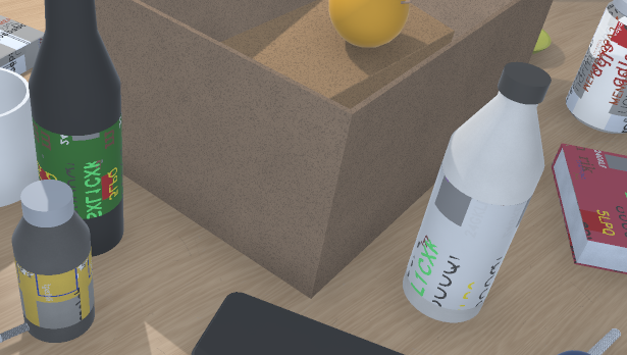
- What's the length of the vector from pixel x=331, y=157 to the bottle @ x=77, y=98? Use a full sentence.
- Going straight from pixel x=331, y=157 to the bottle @ x=77, y=98 covers 169 millimetres.
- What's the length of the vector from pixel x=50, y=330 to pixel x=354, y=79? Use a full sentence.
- Going straight from pixel x=50, y=330 to pixel x=354, y=79 covers 346 millimetres.
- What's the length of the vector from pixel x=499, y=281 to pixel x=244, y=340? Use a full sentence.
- Going straight from pixel x=499, y=281 to pixel x=244, y=340 covers 227 millimetres.
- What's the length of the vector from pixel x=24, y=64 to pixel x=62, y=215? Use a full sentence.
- Going straight from pixel x=24, y=64 to pixel x=62, y=215 covers 359 millimetres.
